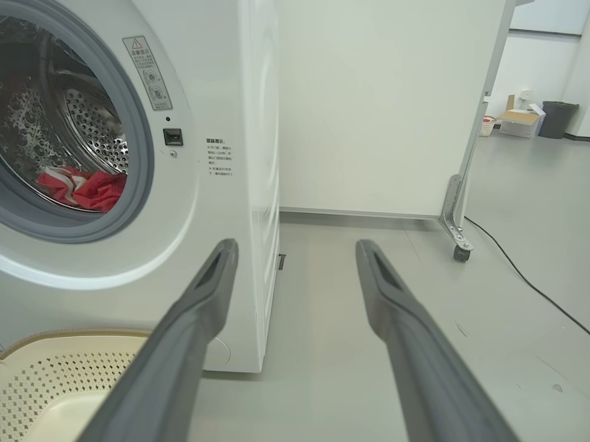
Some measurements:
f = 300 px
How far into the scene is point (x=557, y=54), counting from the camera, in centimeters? 234.8 cm or so.
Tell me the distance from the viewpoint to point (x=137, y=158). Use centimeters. That's 35.4 cm.
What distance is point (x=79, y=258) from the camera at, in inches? Estimated at 17.1 in.
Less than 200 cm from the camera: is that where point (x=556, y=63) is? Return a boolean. false
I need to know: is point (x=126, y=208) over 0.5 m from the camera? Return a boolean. false
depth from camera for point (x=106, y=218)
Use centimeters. Point (x=106, y=218) sits about 39.7 cm away.
